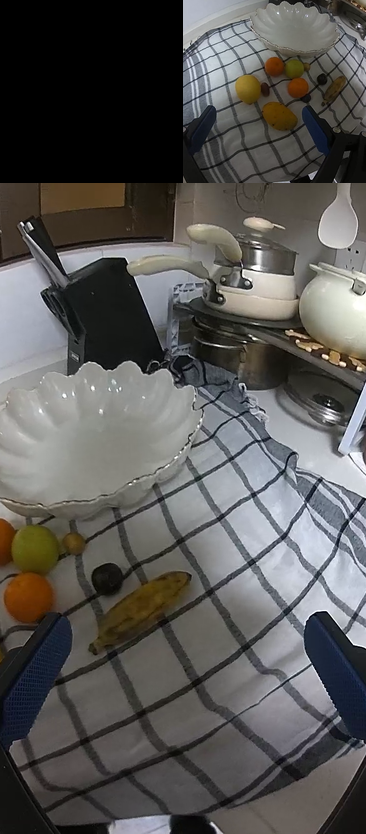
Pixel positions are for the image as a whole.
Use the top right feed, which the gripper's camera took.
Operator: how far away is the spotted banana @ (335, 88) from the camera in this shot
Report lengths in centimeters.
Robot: 22.6 centimeters
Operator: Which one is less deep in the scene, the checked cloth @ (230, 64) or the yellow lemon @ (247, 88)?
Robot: the yellow lemon
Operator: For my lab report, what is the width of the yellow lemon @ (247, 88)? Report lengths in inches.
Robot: 2.1 inches
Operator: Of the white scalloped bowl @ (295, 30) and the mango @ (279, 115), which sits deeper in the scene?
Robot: the white scalloped bowl
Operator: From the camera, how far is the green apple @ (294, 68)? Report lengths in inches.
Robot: 9.9 inches
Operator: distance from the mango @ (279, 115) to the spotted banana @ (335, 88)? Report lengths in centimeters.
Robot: 15.0 centimeters
